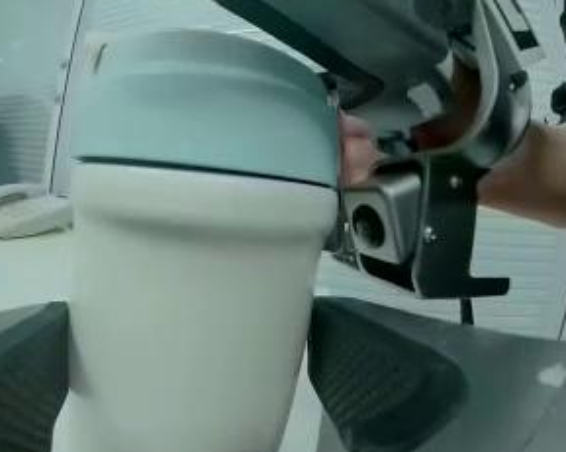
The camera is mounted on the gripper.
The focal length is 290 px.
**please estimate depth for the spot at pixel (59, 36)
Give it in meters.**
About 0.556 meters.

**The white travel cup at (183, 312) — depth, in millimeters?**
About 61 millimeters.

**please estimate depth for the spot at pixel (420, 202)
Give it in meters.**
About 0.109 meters.

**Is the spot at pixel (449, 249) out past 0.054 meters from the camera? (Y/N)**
Y.

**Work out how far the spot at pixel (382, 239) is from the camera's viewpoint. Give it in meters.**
About 0.115 meters.

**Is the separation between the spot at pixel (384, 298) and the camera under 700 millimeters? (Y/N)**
Y.

